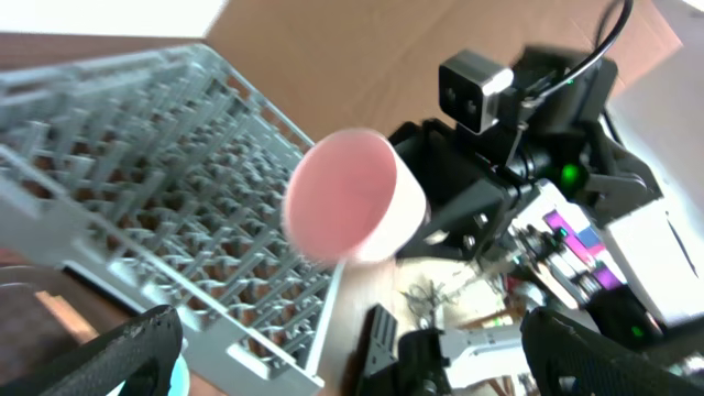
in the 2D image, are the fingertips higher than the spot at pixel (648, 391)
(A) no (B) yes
(B)
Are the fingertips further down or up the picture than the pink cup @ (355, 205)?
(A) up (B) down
(B)
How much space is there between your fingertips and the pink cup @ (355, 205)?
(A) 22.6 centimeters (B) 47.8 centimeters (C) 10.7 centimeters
(C)
